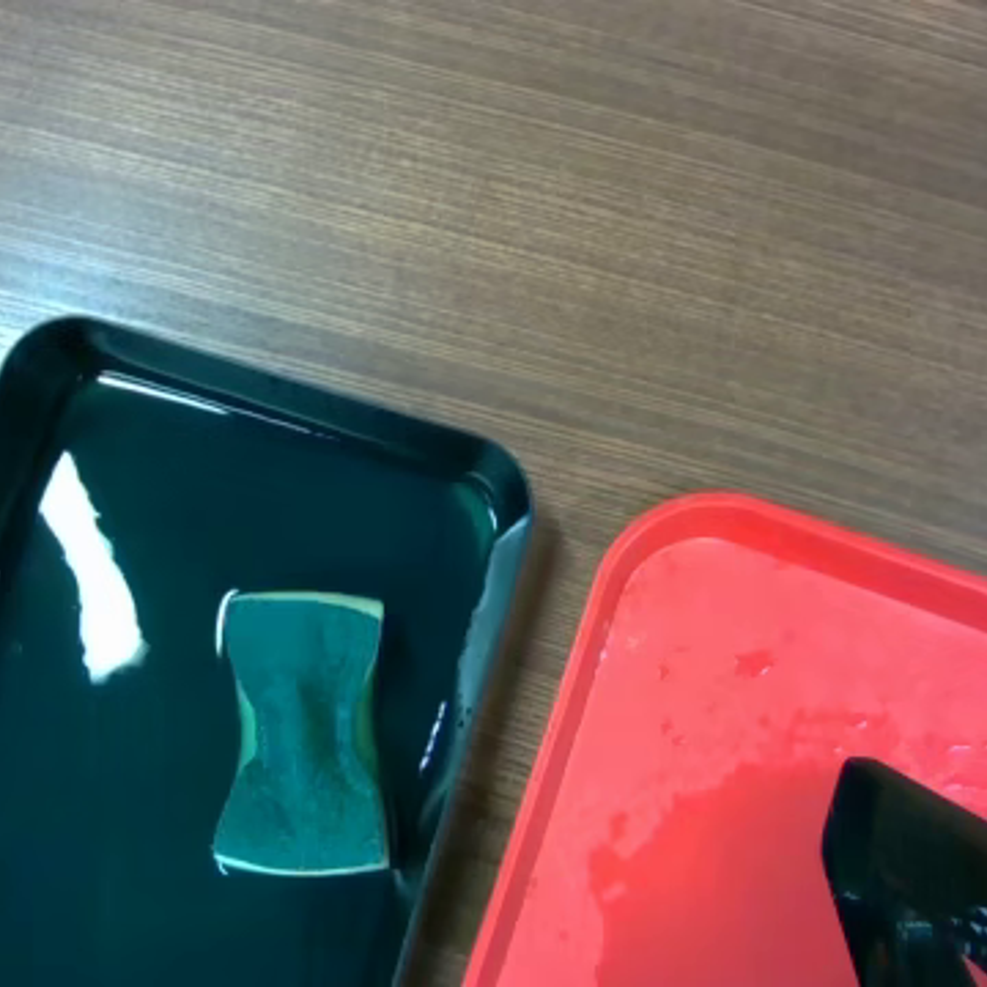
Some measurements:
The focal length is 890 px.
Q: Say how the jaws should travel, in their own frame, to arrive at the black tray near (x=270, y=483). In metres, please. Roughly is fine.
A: The hand-frame displacement from the fingertips to the black tray near (x=270, y=483) is 0.04 m to the left, 0.07 m down and 0.23 m forward.
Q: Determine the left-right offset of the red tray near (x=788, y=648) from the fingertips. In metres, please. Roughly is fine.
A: The side offset from the fingertips to the red tray near (x=788, y=648) works out to 0.15 m to the right.
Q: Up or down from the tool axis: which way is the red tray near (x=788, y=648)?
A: In the end effector's frame, the vertical direction toward the red tray near (x=788, y=648) is down.
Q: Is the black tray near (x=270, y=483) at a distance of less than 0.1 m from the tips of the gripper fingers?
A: No.
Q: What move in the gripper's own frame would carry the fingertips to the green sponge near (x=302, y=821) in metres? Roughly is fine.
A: In the end effector's own frame, reaching the green sponge takes a move of 0.03 m to the left, 0.14 m down and 0.13 m forward.
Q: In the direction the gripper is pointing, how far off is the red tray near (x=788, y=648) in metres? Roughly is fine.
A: The forward offset of the red tray near (x=788, y=648) from the gripper's fingertips along the tool axis is 0.19 m.
